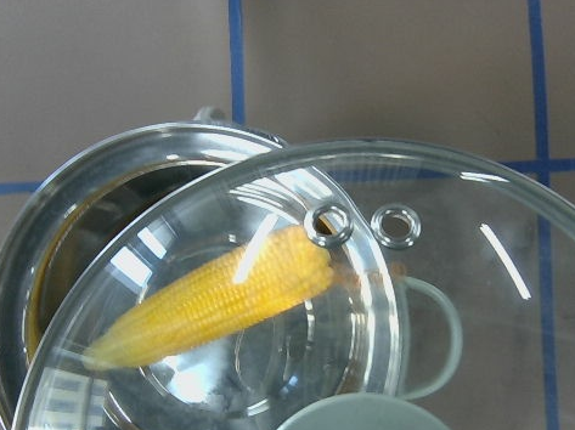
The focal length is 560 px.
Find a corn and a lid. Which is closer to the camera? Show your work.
Corn: pixel (270, 275), depth ≈ 24.5 cm
Lid: pixel (513, 335), depth ≈ 43.4 cm
Compare the depths: 24.5 < 43.4
Closer: corn
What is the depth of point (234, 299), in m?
0.247
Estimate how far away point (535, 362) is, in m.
0.435
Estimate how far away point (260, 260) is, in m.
0.242
